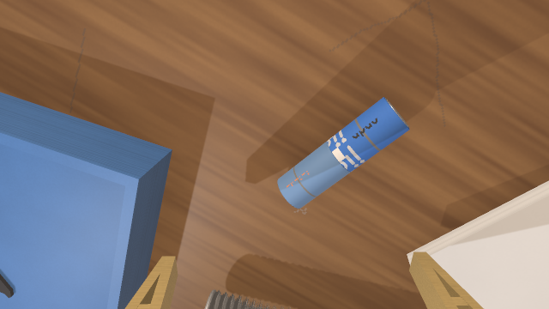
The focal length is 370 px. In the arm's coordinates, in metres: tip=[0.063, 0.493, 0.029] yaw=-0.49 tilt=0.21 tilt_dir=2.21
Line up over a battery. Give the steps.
Battery: pixel (342, 153)
Going straight down, the gripper lands at: (301, 227)
Offset right in the image ~ 0.014 m
Offset up in the image ~ 0.040 m
Image right, in the arm's axes = (cos(yaw), sin(yaw)) = (cos(-0.49), sin(-0.49)) = (0.882, -0.471)
Image up, in the arm's axes = (-sin(yaw), cos(yaw)) = (0.471, 0.882)
Move = offset right * image right + offset up * image up = 0.014 * (0.882, -0.471) + 0.040 * (0.471, 0.882) = (0.031, 0.029) m
Goal = tip + move = (0.063, 0.493) + (0.031, 0.029) = (0.094, 0.522) m
Length of the move = sqrt(0.031**2 + 0.029**2) = 0.042 m
Lined up to begin with (within 0.02 m)? 0.042 >= 0.02, so no
